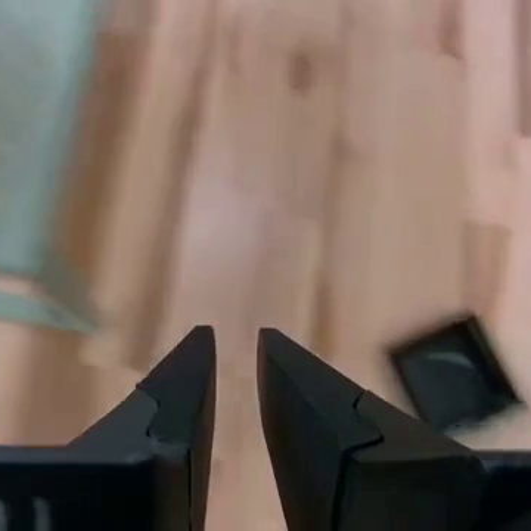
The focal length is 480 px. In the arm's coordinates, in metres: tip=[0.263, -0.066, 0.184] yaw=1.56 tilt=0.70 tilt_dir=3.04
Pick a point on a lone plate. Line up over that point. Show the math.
Lone plate: at (455, 370)
Spot straight below the gripper: (195, 407)
Error right in the picture ≈ 0.156 m
Error up in the picture ≈ 0.021 m
Picture right, in the arm's axes = (cos(yaw), sin(yaw)) = (cos(1.56), sin(1.56)) = (0.011, 1.000)
Picture up, in the arm's axes = (-sin(yaw), cos(yaw)) = (-1.000, 0.011)
Move = error right · picture right + error up · picture up = 0.156 · (0.011, 1.000) + 0.021 · (-1.000, 0.011) = (-0.019, 0.156) m
Goal = tip + move = (0.263, -0.066) + (-0.019, 0.156) = (0.244, 0.090) m
Length of the move = √((-0.019)² + 0.156²) = 0.157 m
Already lined up (within 0.02 m)? 0.157 ≥ 0.02, so no
